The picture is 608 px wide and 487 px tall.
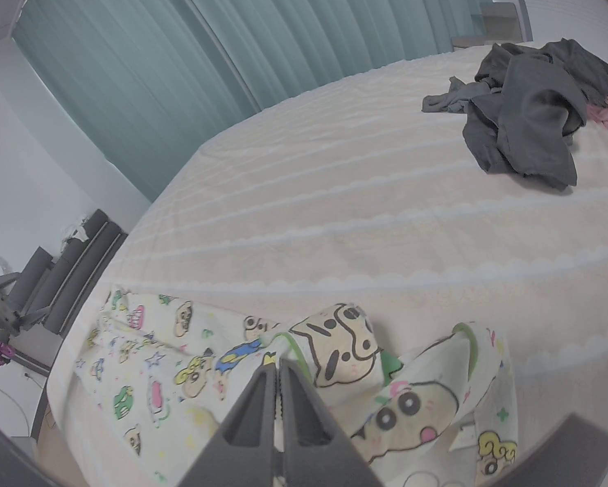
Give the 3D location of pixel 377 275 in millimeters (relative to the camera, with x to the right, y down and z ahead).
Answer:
(68, 29, 190)

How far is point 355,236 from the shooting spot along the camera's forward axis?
0.23 meters

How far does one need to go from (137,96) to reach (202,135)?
0.65 metres

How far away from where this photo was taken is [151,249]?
17.62 inches

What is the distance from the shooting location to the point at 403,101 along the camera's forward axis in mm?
433

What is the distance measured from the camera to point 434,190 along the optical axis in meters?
0.23

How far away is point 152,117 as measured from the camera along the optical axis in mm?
1308

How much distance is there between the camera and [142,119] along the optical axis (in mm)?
1304

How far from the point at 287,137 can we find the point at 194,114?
128.7cm

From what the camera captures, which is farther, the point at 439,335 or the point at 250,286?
the point at 250,286

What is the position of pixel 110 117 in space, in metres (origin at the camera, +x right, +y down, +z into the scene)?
(-1.652, -1.163, 1.228)

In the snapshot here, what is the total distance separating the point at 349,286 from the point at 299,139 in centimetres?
42.4

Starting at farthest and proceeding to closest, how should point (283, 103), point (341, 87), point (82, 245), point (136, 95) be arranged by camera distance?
point (82, 245) → point (136, 95) → point (283, 103) → point (341, 87)

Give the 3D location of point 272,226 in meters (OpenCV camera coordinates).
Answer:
(-0.044, -0.025, 0.302)

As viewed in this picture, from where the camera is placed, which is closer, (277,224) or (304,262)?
(304,262)

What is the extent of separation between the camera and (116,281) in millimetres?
434

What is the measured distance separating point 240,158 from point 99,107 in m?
1.92

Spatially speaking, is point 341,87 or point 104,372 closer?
point 104,372

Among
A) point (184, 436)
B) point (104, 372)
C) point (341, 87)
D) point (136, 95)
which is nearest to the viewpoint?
point (184, 436)

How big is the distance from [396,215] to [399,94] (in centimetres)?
45.3

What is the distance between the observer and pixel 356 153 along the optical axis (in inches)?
13.69

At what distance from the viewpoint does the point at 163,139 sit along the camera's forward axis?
1.47 m

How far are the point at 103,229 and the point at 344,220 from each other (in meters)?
2.35
